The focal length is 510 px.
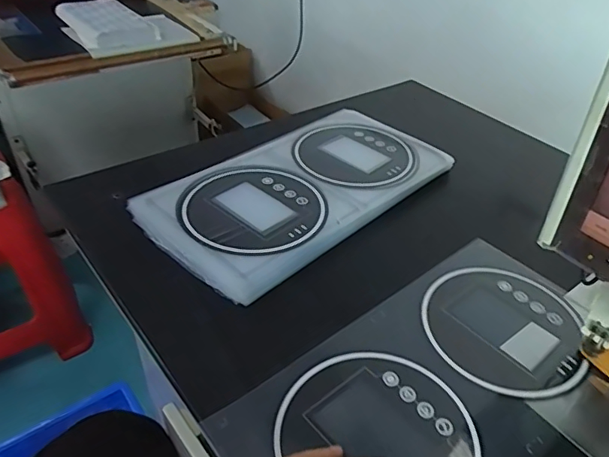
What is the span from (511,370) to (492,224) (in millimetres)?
570

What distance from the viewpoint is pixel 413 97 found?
932mm

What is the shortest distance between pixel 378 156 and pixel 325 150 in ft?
0.246

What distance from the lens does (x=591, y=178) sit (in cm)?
35.1

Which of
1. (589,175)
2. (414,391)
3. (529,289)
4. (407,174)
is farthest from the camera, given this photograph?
(407,174)

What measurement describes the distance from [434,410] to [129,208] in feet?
1.310

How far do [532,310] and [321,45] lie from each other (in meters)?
1.277

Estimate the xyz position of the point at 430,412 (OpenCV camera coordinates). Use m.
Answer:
(0.108, 0.157, 0.433)

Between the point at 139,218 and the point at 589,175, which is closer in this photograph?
the point at 589,175

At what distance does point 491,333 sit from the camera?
504 mm

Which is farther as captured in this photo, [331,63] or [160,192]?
[331,63]

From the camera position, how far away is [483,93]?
1.485 metres

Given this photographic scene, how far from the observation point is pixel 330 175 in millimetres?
684

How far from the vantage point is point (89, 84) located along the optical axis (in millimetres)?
1273

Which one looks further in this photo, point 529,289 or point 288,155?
point 288,155

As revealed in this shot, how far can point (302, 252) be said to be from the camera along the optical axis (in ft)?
1.846

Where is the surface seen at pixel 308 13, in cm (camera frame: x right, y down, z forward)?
(1.3, -64.2, 154.2)

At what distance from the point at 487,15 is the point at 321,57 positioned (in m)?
0.535

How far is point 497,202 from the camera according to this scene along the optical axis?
0.973 m

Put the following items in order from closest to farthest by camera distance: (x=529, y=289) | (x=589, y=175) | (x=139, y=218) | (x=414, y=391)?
(x=589, y=175)
(x=414, y=391)
(x=529, y=289)
(x=139, y=218)

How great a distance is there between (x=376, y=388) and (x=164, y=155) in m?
0.444

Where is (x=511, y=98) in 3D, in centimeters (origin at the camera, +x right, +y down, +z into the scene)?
(59.2, -37.2, 143.4)

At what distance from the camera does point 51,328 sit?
130.7cm
